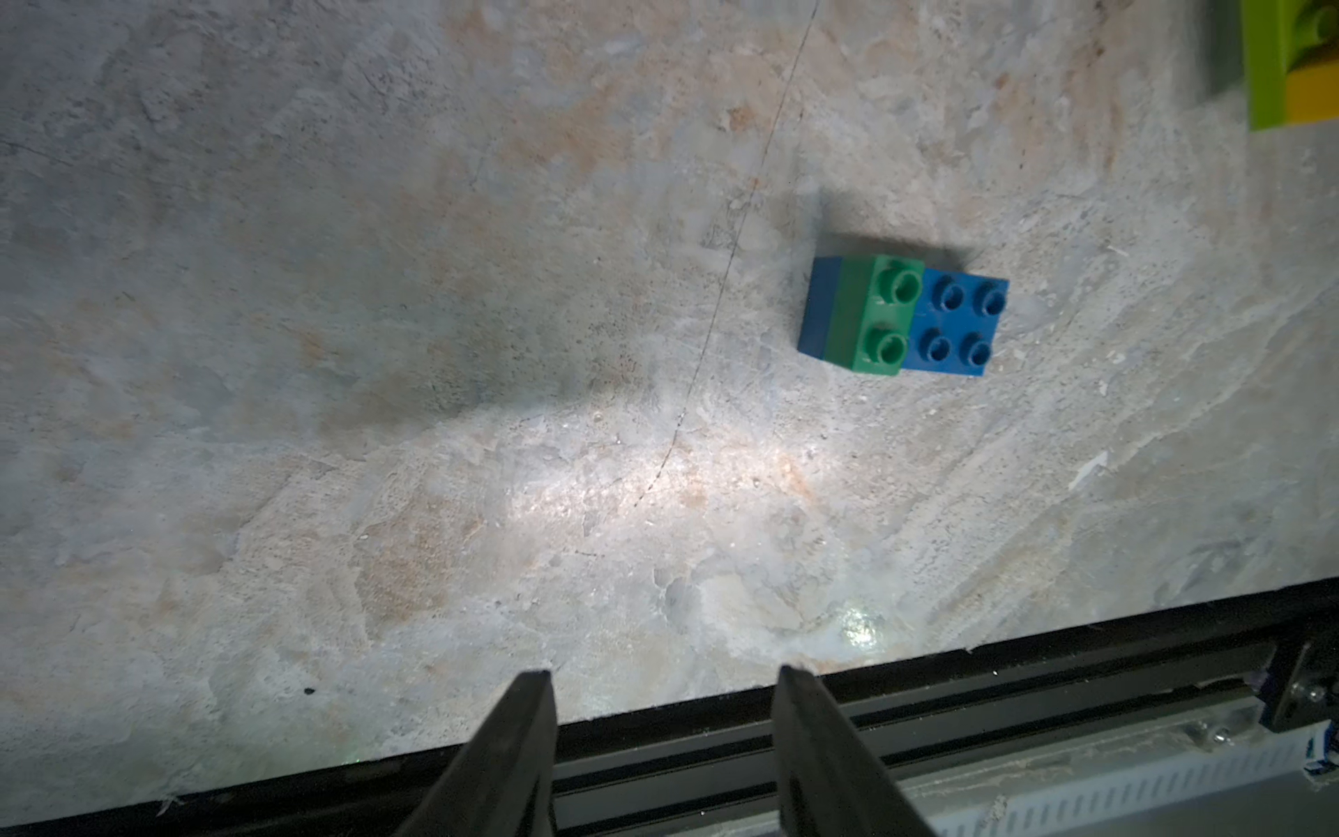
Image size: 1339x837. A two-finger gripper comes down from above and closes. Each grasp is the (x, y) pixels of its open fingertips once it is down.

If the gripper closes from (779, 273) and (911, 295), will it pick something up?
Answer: Yes

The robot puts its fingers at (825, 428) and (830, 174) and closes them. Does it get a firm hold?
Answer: Yes

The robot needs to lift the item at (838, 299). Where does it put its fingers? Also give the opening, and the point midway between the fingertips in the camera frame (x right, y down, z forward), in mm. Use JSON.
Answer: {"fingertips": [[832, 230], [844, 382]], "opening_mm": 48, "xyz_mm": [60, -37, 160]}

